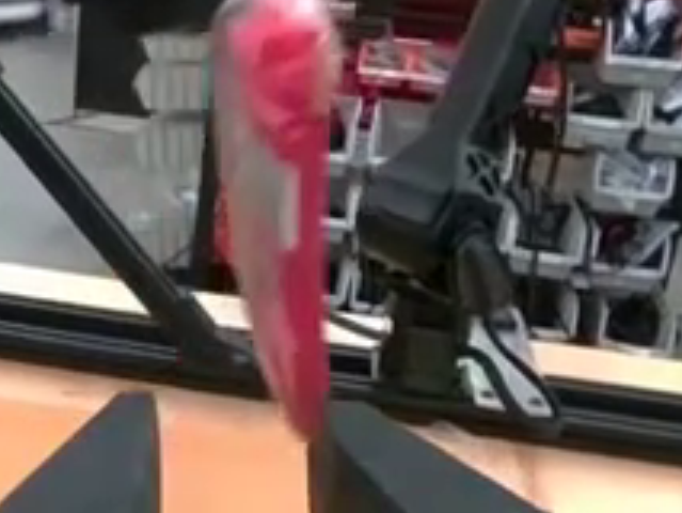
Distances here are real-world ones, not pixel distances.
**Any idea how far point (558, 216) is from point (635, 184)? Reply in plain English.**
roughly 175mm

**Any idea how far point (654, 379) is from point (501, 219)? Reply in plain English.**
roughly 201mm

**Any idea how far point (212, 508) is from point (94, 492)? Reply in plain English.**
roughly 464mm

**From the camera, how far is point (635, 184)? Reply in plain English.**
Around 2205mm.

**What's the depth of point (212, 508) in this frame? Reply in plain English.**
Estimated at 526mm.

